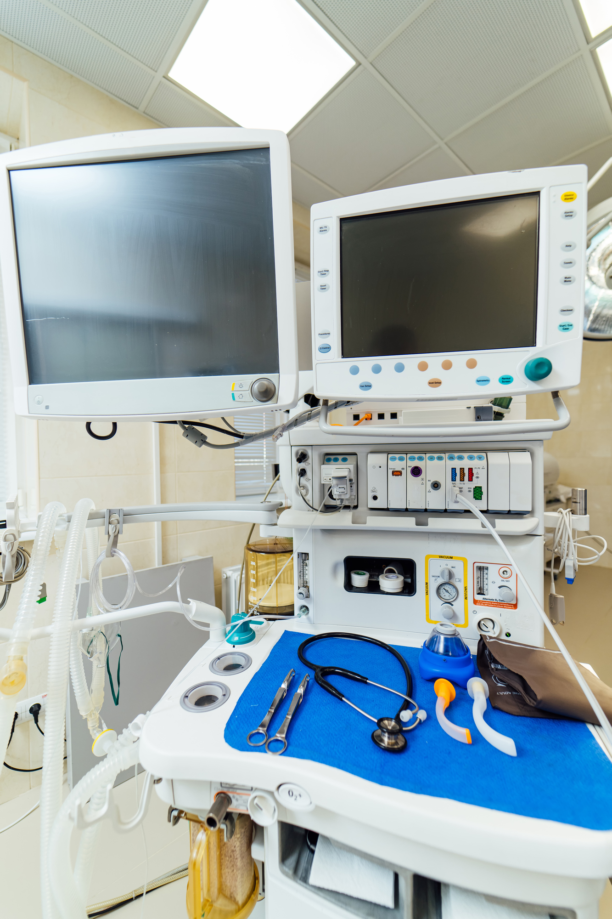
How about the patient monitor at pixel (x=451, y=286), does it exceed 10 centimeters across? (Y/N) Y
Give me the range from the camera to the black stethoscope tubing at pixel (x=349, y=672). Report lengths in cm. 75.7 centimeters
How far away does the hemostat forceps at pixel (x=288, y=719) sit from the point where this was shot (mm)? 655 millimeters
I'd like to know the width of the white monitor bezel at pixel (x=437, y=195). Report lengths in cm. 34.6 centimeters
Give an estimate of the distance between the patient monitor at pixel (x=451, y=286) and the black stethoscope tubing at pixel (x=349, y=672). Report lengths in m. 0.646 meters
